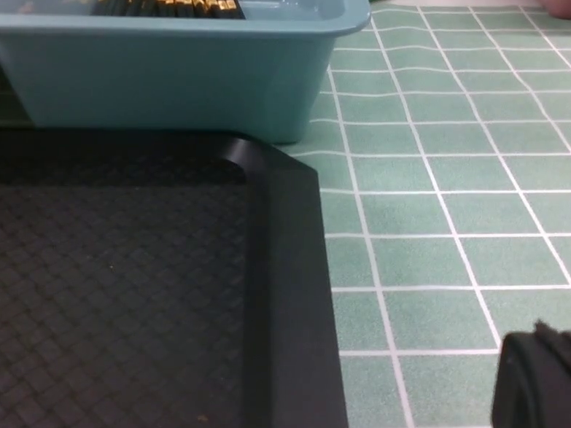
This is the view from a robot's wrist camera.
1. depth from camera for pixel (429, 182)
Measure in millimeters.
399 mm.
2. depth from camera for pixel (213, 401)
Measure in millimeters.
266 mm.
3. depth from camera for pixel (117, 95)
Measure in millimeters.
392 mm.
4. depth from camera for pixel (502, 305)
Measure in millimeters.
319 mm.
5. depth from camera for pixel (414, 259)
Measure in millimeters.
344 mm.
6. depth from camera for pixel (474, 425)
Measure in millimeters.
266 mm.
